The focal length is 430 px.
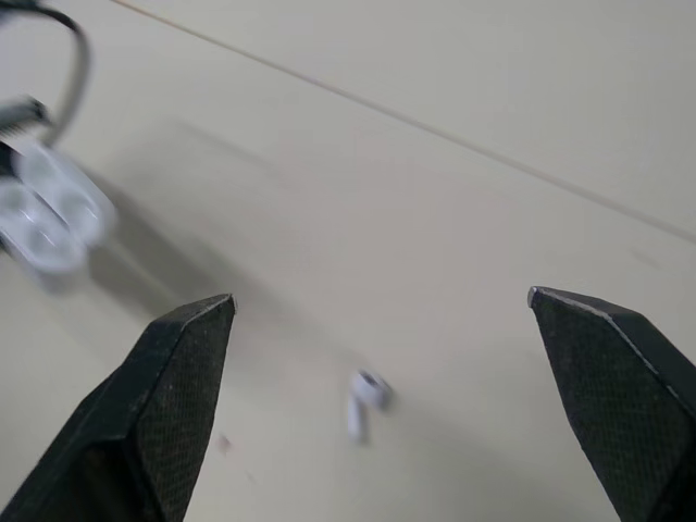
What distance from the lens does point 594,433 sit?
76mm

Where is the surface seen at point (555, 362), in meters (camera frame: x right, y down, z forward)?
(0.045, 0.022, 0.092)

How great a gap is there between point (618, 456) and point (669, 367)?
19 millimetres

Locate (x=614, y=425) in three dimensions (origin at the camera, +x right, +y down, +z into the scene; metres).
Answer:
(0.045, 0.028, 0.071)

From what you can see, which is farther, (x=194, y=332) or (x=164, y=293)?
(x=164, y=293)

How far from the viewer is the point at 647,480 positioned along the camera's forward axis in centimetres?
6.3

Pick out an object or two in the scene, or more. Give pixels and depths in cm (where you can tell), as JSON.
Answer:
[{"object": "case", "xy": [48, 216]}, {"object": "earbud", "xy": [363, 401], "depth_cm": 19.7}]

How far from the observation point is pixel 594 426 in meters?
0.08

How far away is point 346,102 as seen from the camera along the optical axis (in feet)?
1.14

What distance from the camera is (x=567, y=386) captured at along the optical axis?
86 mm

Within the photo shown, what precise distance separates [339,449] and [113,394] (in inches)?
5.45

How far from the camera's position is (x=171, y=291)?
273 millimetres

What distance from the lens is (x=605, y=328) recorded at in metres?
0.07

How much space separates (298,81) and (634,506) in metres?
0.38

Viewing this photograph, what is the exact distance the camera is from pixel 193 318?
0.08 meters

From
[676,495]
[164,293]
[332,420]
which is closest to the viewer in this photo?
[676,495]

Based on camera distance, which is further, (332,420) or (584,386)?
(332,420)

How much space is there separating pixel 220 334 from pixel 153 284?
21.3cm
